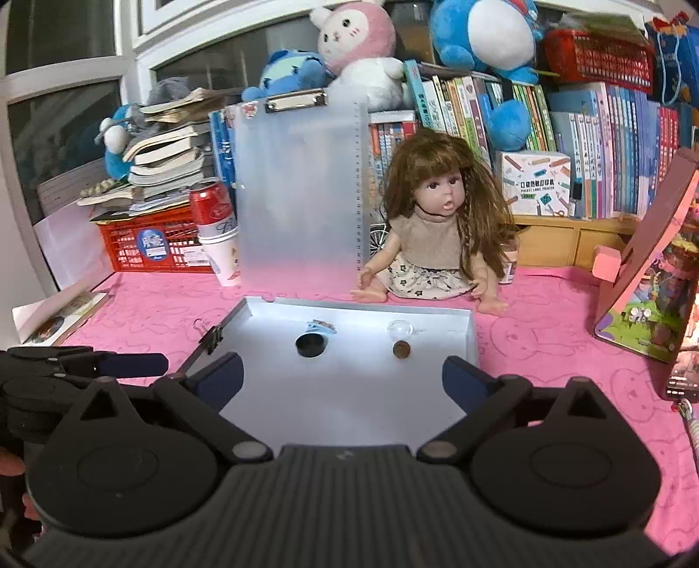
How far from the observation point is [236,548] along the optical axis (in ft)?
0.104

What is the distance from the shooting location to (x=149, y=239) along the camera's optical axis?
622 millimetres

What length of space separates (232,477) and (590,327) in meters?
0.455

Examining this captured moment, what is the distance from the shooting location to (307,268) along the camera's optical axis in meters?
0.504

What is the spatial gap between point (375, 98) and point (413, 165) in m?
0.160

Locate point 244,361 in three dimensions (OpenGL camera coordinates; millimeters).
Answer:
(-121, -100, -370)

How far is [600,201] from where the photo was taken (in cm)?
40.9

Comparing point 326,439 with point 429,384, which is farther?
point 429,384

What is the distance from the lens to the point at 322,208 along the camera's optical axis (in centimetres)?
48.3

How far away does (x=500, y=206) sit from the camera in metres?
0.401

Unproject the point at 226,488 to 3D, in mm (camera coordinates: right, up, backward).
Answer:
(-20, -35, -43)

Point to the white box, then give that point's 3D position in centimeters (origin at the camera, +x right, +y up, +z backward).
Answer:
(471, 344), at (13.5, -7.2, -32.7)

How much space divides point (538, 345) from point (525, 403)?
1.063ft

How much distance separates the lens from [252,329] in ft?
1.386

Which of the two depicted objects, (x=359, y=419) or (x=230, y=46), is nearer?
(x=359, y=419)

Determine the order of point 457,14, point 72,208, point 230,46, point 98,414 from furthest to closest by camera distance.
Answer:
point 230,46
point 72,208
point 457,14
point 98,414

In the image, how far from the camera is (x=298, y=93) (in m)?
0.439

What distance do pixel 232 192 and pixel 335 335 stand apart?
324 millimetres
